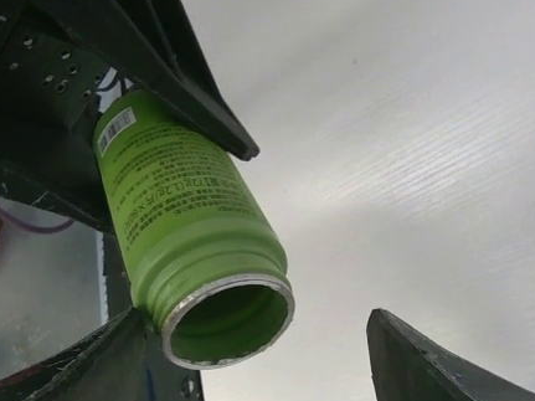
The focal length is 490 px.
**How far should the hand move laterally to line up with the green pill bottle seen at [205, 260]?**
0.013 meters to the left, more or less.

